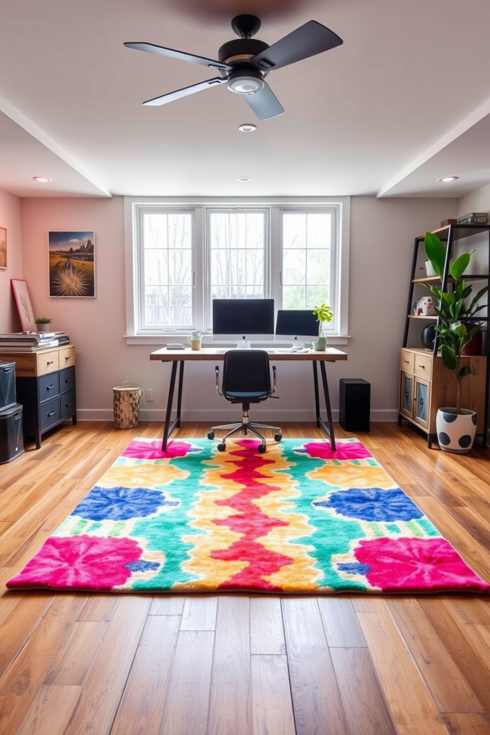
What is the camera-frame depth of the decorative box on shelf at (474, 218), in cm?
427.3
